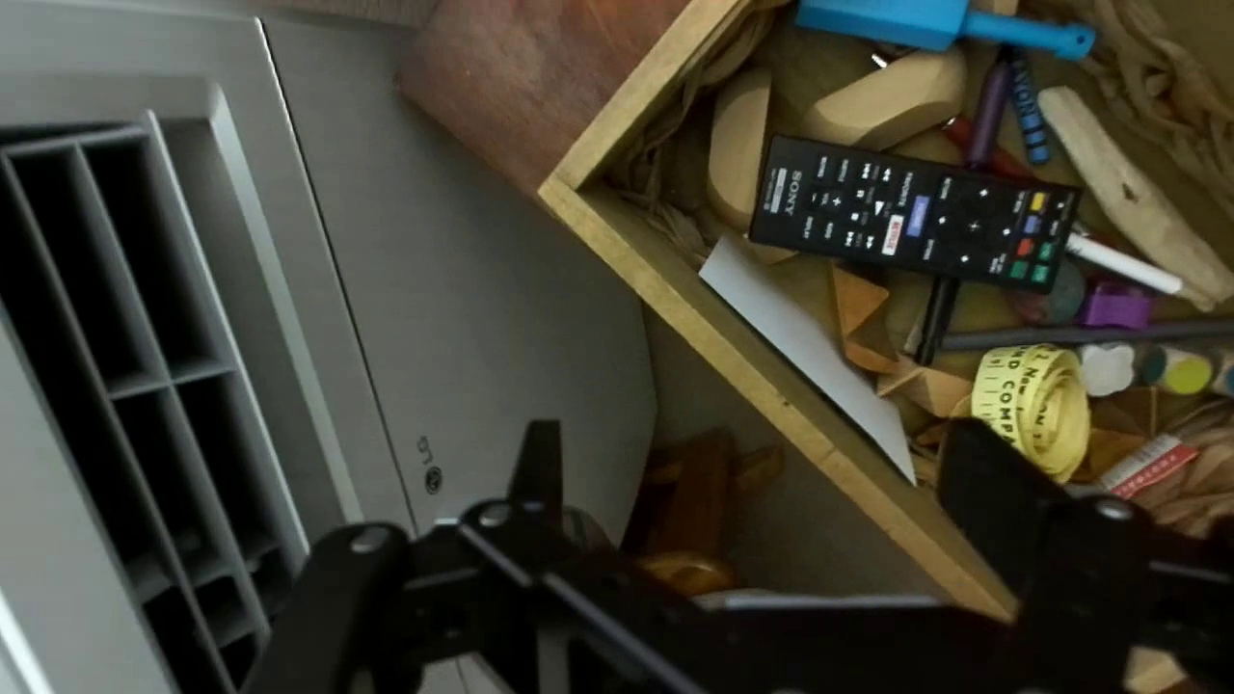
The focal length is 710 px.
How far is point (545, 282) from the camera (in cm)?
58.8
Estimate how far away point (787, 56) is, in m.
0.32
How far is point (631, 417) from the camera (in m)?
0.80
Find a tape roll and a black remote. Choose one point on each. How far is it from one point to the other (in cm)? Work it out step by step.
Tape roll: at (1030, 398), depth ~ 31.1 cm
Black remote: at (919, 215), depth ~ 28.9 cm
Gap across the image ~ 9.6 cm
Depth gap = 31.1 - 28.9 = 2.2 cm
Total distance = sqrt(gap across the image**2 + depth gap**2) = sqrt(9.6**2 + 2.2**2) = 9.8 cm
